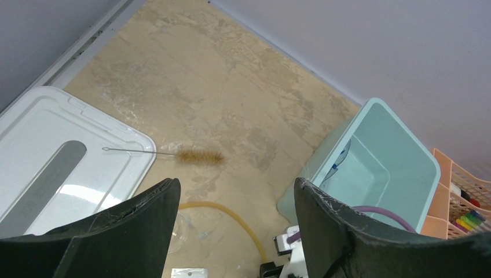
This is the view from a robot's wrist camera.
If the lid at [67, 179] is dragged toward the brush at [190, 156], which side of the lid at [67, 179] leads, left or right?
right
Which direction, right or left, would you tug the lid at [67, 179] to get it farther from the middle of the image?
left
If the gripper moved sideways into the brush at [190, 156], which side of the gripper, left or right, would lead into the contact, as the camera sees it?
left
